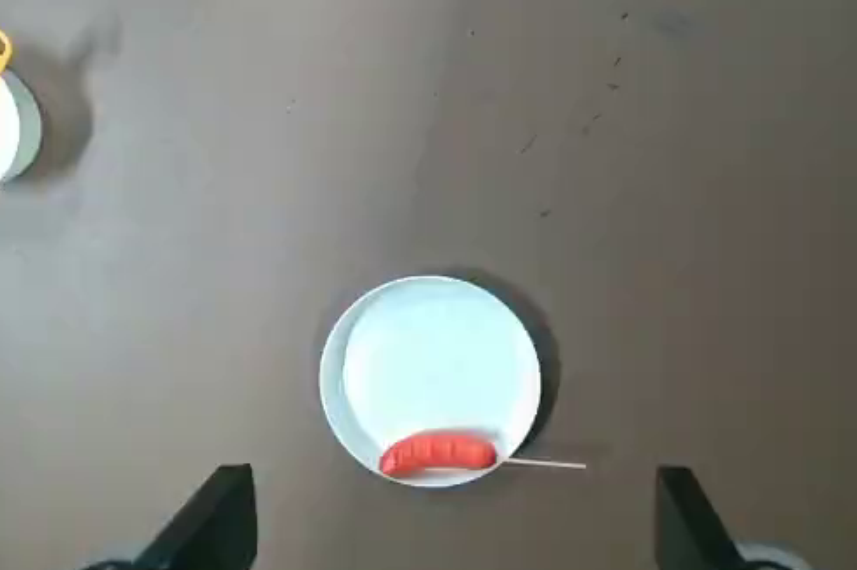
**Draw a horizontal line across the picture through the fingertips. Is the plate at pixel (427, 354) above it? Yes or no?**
yes

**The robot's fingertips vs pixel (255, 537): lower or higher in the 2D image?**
higher

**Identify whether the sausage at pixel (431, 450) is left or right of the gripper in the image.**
left

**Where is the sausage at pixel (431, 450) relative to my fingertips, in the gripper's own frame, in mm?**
48 millimetres left; 170 millimetres down; 389 millimetres forward

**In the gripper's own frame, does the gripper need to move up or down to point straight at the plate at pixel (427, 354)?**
down

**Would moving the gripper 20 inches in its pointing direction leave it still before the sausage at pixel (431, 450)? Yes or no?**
no

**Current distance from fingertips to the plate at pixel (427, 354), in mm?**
423 millimetres

